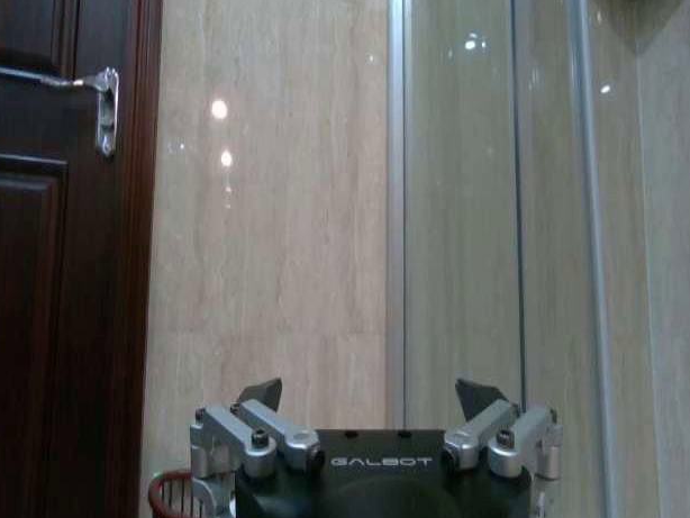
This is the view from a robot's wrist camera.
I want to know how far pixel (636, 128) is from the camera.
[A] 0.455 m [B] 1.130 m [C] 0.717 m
[B] 1.130 m

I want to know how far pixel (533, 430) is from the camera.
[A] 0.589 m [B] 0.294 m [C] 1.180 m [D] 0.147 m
[D] 0.147 m

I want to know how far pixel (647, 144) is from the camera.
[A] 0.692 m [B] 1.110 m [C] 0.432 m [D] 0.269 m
[B] 1.110 m

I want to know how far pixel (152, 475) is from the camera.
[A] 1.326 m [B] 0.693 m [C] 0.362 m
[B] 0.693 m

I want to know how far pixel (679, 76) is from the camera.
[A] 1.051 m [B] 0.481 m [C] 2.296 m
[A] 1.051 m

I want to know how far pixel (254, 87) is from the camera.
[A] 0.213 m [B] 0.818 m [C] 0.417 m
[B] 0.818 m

